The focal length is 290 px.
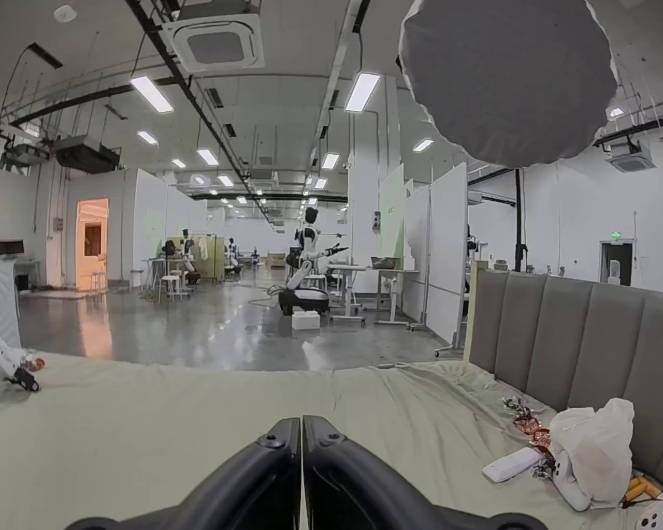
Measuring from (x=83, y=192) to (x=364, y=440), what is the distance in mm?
8298

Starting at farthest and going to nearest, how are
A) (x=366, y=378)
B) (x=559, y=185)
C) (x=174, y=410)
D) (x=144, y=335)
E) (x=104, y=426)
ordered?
(x=559, y=185) > (x=144, y=335) > (x=366, y=378) > (x=174, y=410) > (x=104, y=426)

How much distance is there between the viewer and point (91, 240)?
18.787 ft

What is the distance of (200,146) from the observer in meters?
6.77

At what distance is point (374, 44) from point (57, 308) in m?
7.00

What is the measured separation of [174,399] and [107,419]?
191 millimetres

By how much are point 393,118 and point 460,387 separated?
6.46m

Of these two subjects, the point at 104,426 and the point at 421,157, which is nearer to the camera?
the point at 104,426

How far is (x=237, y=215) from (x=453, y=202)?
5584mm

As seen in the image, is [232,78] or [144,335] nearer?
[144,335]

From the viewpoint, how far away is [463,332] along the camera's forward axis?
103.28 inches

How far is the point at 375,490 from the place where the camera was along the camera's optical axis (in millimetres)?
57

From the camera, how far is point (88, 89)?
388.9 centimetres

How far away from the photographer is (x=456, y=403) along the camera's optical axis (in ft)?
2.25

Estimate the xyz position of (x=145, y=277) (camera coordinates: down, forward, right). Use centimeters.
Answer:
(22.4, 601.7, -435.5)

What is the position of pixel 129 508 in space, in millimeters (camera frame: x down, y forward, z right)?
(360, 261, -298)

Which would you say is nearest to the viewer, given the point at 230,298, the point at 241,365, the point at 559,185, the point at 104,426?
the point at 104,426

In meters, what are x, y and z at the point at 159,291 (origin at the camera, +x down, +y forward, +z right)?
(0.445, 4.914, -3.243)

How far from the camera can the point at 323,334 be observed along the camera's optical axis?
10.558 ft

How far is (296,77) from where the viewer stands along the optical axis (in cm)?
556.7

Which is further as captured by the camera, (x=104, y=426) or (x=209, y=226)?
(x=209, y=226)

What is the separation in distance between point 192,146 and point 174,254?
10.458 feet

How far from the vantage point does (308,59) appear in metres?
4.89
